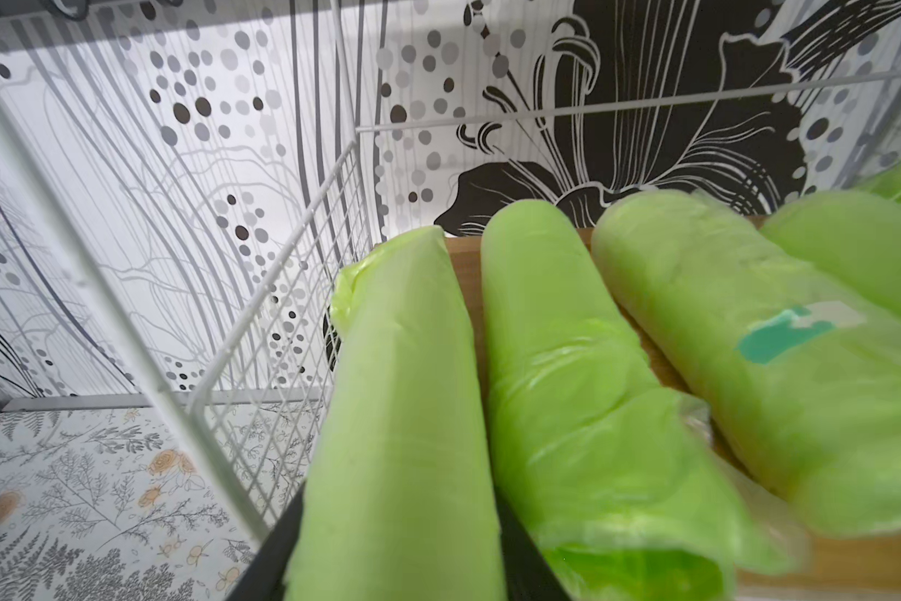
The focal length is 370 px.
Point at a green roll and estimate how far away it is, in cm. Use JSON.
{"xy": [804, 364], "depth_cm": 10.1}
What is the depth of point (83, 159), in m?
0.357
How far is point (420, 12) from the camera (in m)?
0.281
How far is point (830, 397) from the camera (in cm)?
9.4
